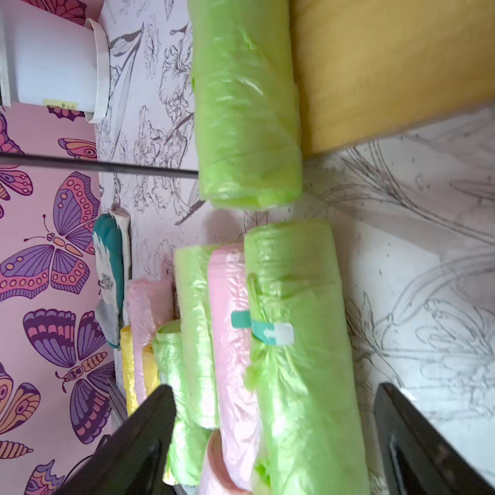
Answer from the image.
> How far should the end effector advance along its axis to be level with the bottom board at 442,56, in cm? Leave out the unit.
6.4
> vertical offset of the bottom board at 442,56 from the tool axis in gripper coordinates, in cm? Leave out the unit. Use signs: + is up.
10.0
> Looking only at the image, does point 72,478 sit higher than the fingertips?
no
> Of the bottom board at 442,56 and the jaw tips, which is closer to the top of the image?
the bottom board at 442,56
